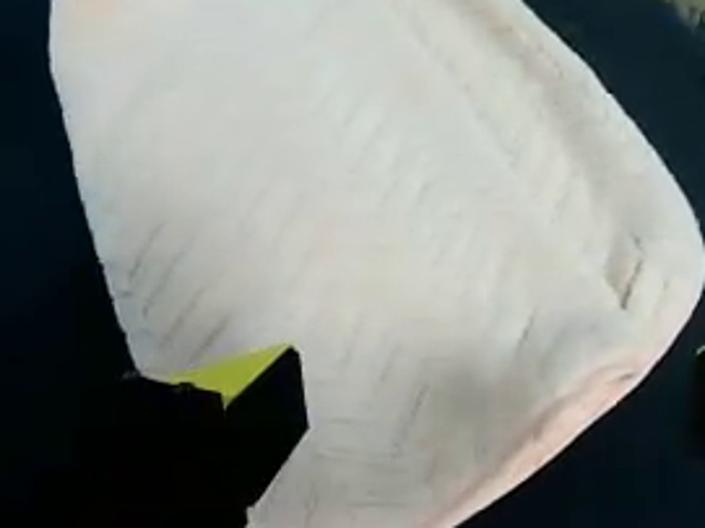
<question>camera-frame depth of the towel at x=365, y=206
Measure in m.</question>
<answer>0.231</answer>
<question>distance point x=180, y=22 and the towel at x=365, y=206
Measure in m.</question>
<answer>0.157</answer>
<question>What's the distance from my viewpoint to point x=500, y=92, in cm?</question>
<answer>24.5</answer>
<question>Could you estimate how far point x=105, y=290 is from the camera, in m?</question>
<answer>0.246</answer>
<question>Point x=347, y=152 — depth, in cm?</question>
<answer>24.2</answer>
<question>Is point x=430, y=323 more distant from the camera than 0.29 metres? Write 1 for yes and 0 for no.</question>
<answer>0</answer>
